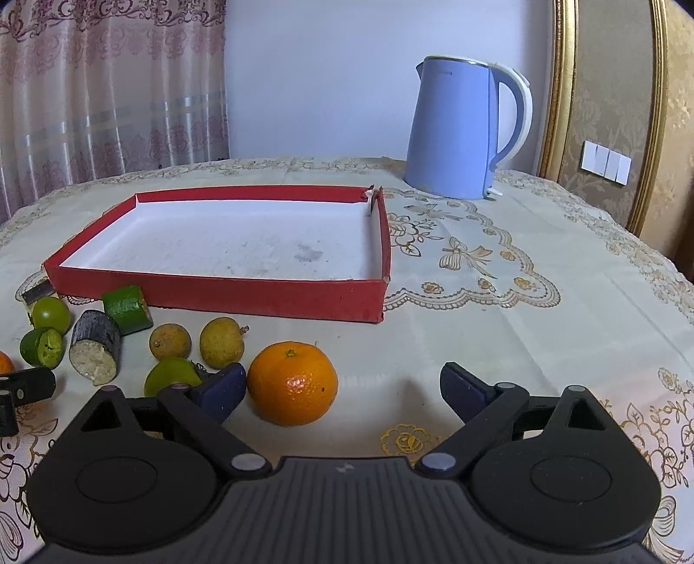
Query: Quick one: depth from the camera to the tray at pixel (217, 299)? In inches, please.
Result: Around 8.1in.
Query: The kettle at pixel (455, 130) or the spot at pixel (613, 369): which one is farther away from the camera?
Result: It's the kettle at pixel (455, 130).
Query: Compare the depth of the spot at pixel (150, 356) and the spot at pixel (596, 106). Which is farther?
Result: the spot at pixel (596, 106)
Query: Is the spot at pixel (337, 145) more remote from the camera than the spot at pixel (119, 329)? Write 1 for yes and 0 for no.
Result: 1
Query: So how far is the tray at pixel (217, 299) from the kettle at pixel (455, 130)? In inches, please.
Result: 15.9in
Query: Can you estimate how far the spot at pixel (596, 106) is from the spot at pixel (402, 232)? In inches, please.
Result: Looks like 32.1in.
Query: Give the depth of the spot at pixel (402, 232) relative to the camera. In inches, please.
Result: 13.2in.
